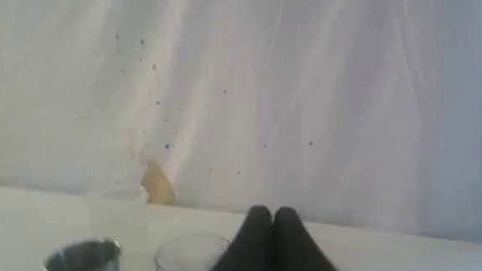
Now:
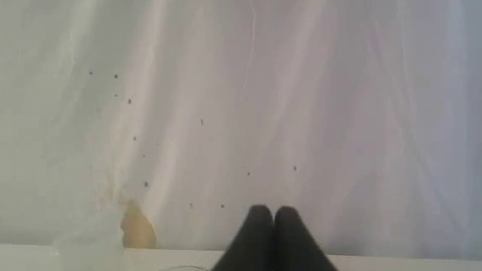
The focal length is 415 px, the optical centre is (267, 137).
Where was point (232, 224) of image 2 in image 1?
[246, 191]
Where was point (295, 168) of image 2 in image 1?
[309, 143]
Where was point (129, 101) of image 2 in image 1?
[154, 67]
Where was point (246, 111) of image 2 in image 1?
[266, 85]
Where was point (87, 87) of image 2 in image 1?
[114, 49]
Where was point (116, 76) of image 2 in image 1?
[142, 41]
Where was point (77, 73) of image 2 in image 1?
[104, 35]
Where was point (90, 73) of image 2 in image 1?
[117, 35]
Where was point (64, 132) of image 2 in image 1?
[91, 91]
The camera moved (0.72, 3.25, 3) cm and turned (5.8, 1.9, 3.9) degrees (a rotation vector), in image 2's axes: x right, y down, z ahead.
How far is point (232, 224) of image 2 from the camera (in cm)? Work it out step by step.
Match in image 1: (246, 191)
Lens distortion: small
Corrected for the turn = (246, 191) rotated by (-5.8, -1.9, -3.9) degrees = (237, 236)
Disparity in y = 236 - 224 = 12 px
Pixels from centre = 236 - 137 = 99 px
Depth = (focal length * move down - pixels from centre * move ahead) / disparity = (415 * 3.25 - 99 * 3) / 12 = (1348.75 - 297) / 12 = 1051.75 / 12 = 87.6 cm
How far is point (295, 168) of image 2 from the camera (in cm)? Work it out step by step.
Match in image 1: (309, 143)
Lens distortion: small
Corrected for the turn = (309, 143) rotated by (-5.8, -1.9, -3.9) degrees = (297, 183)
Disparity in y = 183 - 168 = 15 px
Pixels from centre = 183 - 137 = 46 px
Depth = (focal length * move down - pixels from centre * move ahead) / disparity = (415 * 3.25 - 46 * 3) / 15 = (1348.75 - 138) / 15 = 1210.75 / 15 = 80.7 cm
